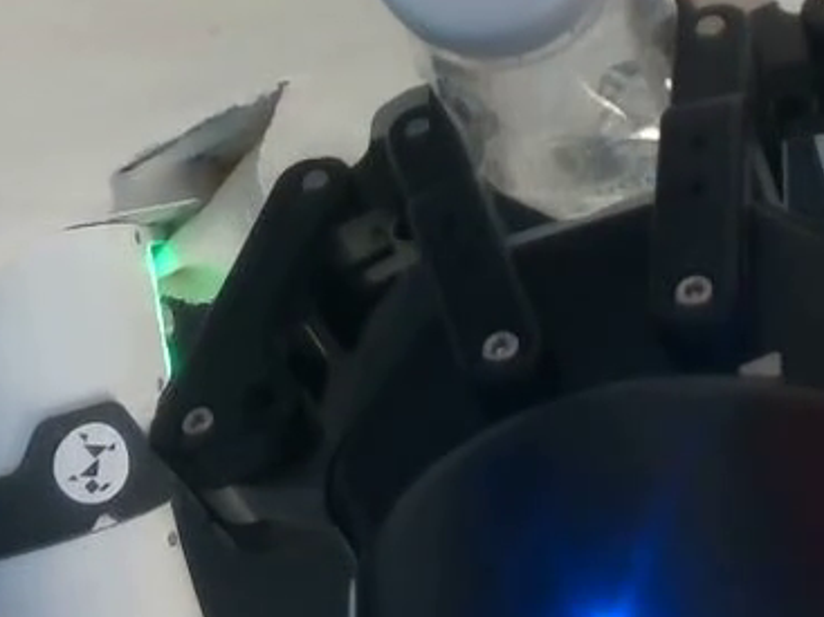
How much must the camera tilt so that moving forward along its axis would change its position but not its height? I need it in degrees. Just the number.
0
